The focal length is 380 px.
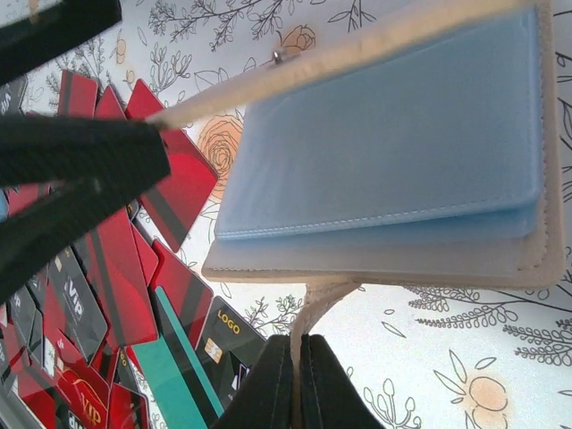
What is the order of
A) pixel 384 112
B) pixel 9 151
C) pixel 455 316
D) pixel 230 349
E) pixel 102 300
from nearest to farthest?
pixel 9 151, pixel 384 112, pixel 455 316, pixel 230 349, pixel 102 300

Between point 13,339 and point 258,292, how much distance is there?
330 millimetres

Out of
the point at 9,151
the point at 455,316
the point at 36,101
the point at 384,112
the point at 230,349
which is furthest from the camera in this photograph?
the point at 36,101

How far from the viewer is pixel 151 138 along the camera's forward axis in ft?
0.28

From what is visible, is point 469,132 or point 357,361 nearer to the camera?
point 469,132

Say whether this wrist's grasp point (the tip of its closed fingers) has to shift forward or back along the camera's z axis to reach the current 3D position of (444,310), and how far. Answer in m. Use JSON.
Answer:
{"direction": "forward", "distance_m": 0.024}

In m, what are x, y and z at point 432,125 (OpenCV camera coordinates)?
(0.031, -0.019, 0.081)

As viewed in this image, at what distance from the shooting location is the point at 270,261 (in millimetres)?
100

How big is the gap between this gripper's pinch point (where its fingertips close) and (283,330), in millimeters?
68

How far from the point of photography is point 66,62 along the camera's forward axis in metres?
0.27

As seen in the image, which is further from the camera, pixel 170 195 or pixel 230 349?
pixel 170 195

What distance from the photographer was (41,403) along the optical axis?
33.9cm

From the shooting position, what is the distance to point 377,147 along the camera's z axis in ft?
0.29

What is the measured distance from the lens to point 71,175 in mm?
76

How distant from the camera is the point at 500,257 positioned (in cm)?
7.2

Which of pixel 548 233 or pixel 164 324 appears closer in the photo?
pixel 548 233

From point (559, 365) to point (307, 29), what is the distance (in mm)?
136

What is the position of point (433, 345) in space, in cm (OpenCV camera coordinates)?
(4.8, 4.2, 12.2)

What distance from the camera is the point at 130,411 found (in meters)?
0.24

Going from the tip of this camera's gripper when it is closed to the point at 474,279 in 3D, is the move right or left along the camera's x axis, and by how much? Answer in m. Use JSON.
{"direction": "right", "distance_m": 0.033}

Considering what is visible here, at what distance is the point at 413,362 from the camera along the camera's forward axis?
0.13m

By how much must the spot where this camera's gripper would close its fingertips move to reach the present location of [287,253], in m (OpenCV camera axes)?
(-0.004, -0.025, 0.002)

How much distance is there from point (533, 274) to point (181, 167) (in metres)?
0.16

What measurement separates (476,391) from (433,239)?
6.6 cm

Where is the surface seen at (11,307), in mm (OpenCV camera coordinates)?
(-260, 88, 365)
